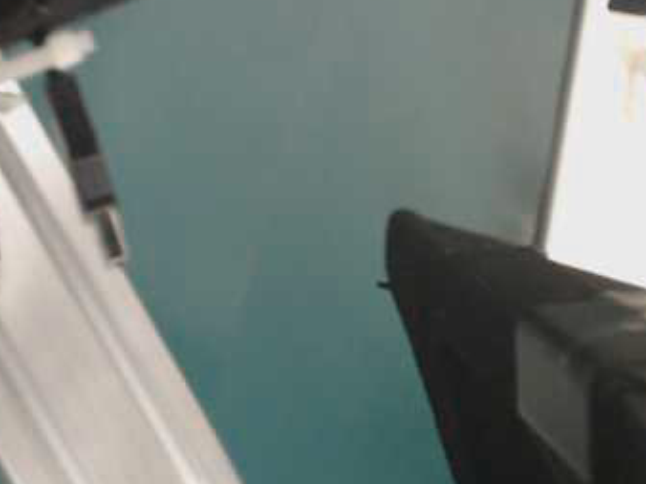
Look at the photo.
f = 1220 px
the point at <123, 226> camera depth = 14 inches
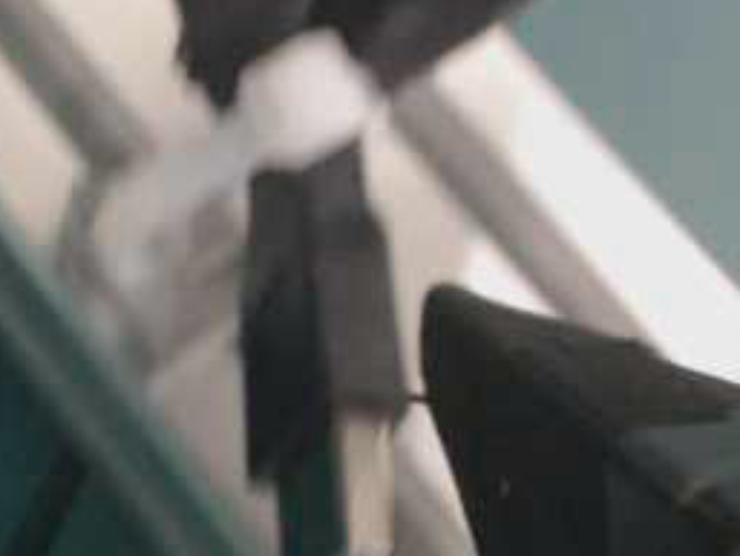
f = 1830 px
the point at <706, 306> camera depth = 7 inches
